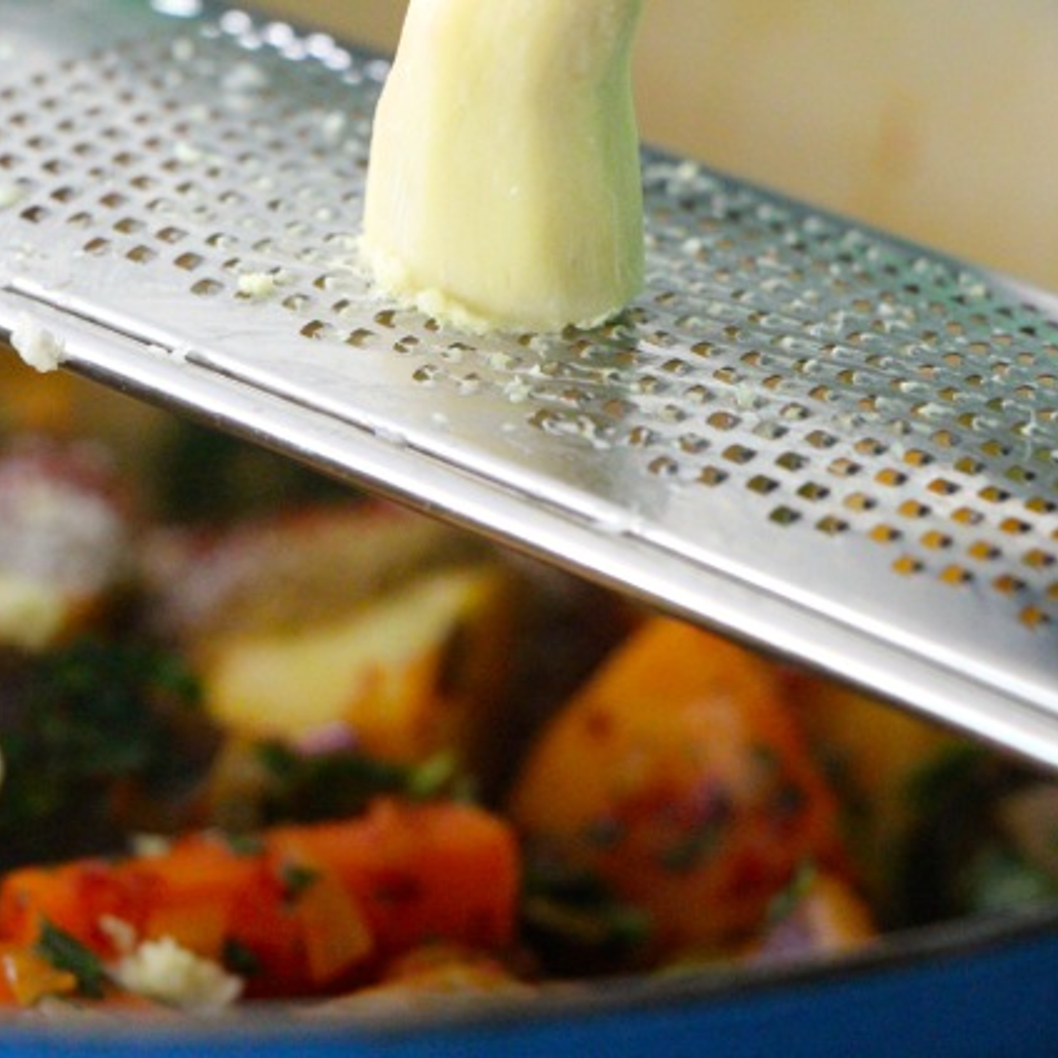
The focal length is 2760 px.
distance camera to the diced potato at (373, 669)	13.6 inches.
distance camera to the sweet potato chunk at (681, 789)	13.0 inches.
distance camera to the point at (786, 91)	14.4 inches.
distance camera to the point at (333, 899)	11.6 inches.
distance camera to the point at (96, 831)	12.4 inches.
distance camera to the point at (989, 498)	10.1 inches.
